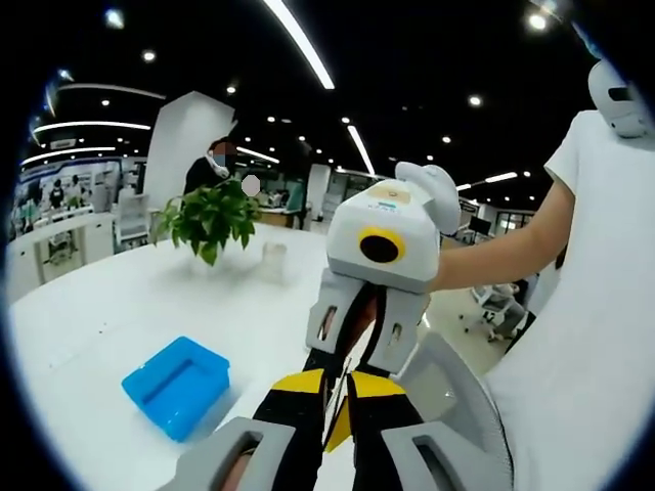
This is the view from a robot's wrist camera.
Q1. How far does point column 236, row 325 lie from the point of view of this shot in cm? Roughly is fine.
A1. Maybe 46 cm.

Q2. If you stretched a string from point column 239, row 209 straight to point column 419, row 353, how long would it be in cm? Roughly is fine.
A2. approx 63 cm

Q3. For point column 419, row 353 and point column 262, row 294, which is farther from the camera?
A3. Point column 262, row 294 is deeper.

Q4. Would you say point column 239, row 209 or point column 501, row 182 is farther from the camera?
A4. Point column 501, row 182, it's more distant.

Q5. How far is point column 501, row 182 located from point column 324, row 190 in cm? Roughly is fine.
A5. My estimate is 455 cm.

